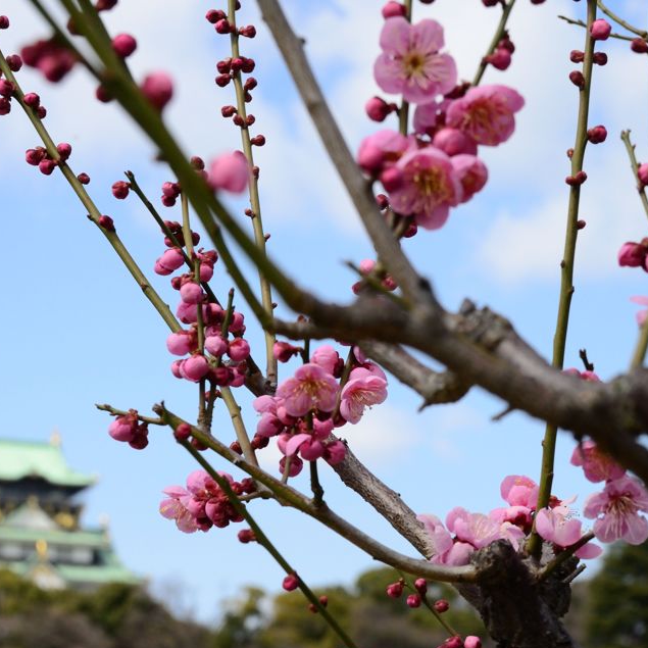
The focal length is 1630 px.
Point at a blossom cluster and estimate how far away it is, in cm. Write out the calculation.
Pixel: (553, 516)
Edges: (432, 539), (647, 491)
Size in the image = √((647 − 432)² + (539 − 491)²) = 220 px
Actual size ≈ 6.8 cm
Depth = focal length × actual size ÷ size in the image = 1630 × 6.8 ÷ 220 = 50.4 cm
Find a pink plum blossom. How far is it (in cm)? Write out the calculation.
Pixel: (414, 60)
Edges: (390, 17), (434, 98)
Size in the image = √((434 − 390)² + (98 − 17)²) = 92 px
Actual size ≈ 2.5 cm
Depth = focal length × actual size ÷ size in the image = 1630 × 2.5 ÷ 92 = 44.3 cm
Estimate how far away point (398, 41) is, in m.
0.451
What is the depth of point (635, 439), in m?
0.379
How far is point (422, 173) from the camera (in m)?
0.434
